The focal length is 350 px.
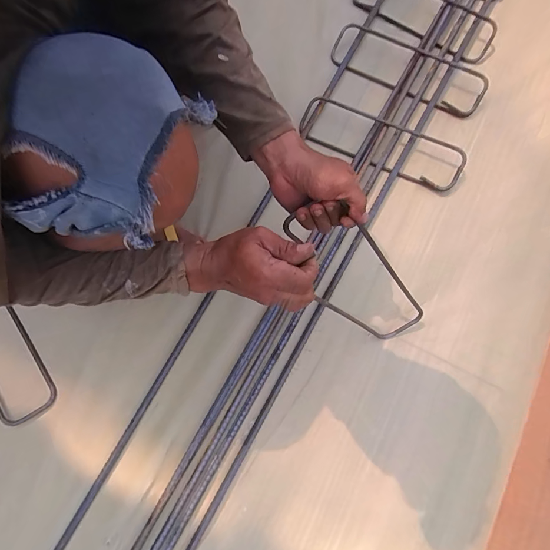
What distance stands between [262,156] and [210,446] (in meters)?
0.425

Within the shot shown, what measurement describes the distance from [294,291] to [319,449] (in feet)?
1.124

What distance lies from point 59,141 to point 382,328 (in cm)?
51.3

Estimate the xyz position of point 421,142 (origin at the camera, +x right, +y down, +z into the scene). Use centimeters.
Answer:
(27.9, -25.2, 66.0)

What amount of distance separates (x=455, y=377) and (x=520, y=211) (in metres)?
0.333

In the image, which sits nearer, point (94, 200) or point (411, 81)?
point (94, 200)

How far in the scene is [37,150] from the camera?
193mm

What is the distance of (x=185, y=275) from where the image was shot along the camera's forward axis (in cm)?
35.9

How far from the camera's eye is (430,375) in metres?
0.573

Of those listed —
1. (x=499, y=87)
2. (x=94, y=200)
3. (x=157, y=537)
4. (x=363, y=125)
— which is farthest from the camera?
(x=499, y=87)

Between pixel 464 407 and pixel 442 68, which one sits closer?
pixel 464 407

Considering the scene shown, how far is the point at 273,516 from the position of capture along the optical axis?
0.521 m

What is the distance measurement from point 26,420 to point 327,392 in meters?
0.477

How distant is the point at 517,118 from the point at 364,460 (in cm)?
73.0

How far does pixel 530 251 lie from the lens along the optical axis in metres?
0.629

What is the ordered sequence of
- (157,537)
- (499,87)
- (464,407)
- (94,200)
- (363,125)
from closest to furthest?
1. (94,200)
2. (157,537)
3. (464,407)
4. (363,125)
5. (499,87)

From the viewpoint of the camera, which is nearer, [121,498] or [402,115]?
[121,498]

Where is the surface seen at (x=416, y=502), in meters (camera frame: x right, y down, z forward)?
(0.214, 0.344, 0.523)

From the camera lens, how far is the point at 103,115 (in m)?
0.197

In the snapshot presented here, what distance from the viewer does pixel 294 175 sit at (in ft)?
1.166

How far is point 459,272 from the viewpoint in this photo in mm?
618

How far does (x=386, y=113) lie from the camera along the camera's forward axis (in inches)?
26.10

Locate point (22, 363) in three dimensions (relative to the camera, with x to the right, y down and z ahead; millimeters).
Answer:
(-410, 144, 562)
